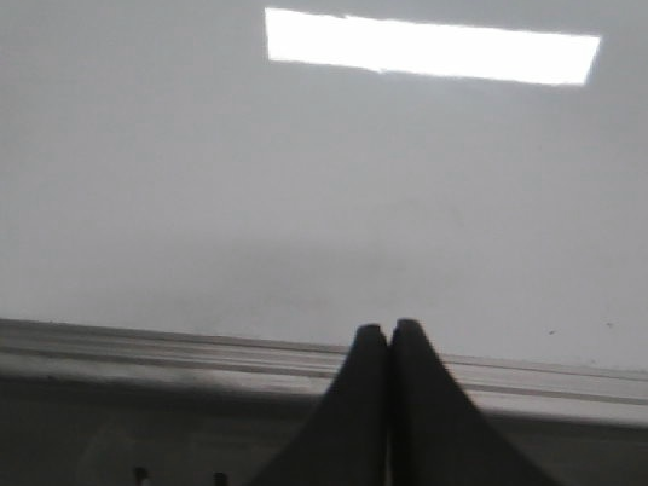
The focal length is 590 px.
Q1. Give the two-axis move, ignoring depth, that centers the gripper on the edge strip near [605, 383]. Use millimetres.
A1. 76 mm right, then 61 mm down.

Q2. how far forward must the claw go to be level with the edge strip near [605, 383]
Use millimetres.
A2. 75 mm.

